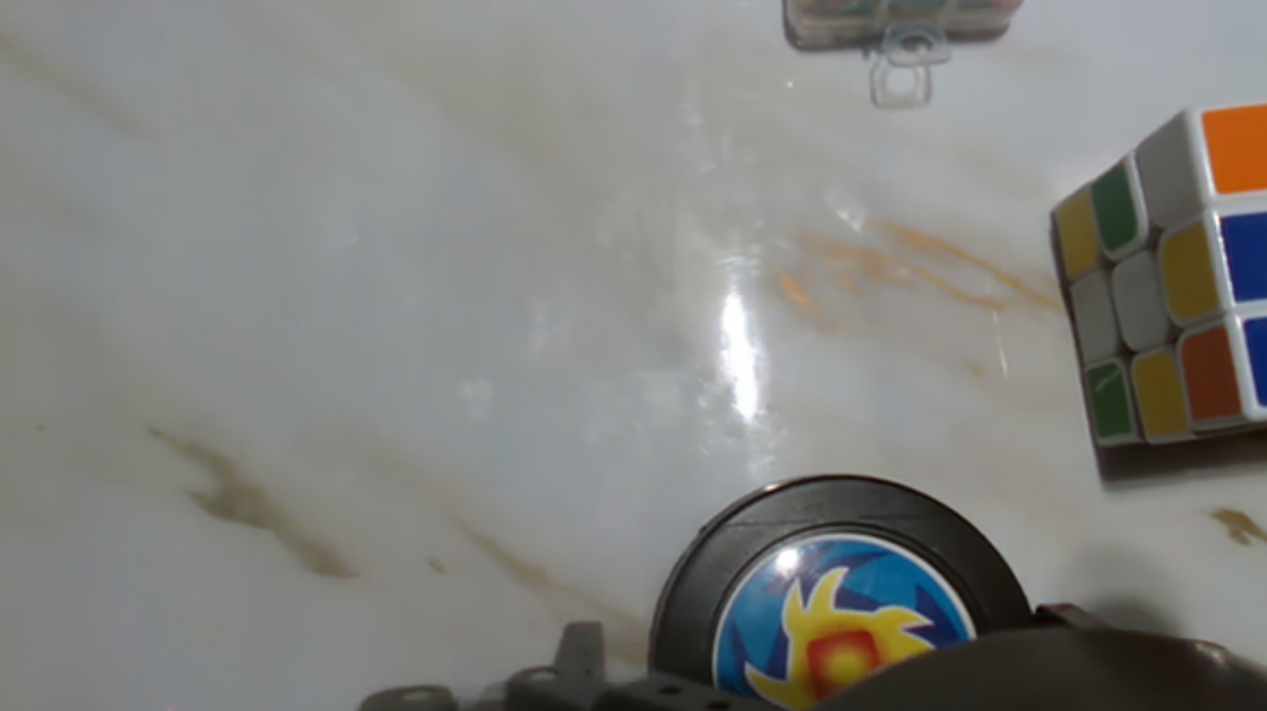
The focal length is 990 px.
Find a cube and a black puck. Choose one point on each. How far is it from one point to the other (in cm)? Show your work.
Cube: at (1221, 159), depth ≈ 16.9 cm
Black puck: at (838, 577), depth ≈ 18.1 cm
Gap in the image plane ≈ 9.6 cm
Depth gap = 18.1 - 16.9 = 1.2 cm
Distance = √(gap in the image plane² + depth gap²) = √(9.6² + 1.2²) = 9.7 cm
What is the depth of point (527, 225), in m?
0.23
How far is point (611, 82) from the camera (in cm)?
23.3
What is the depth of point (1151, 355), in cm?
19.1
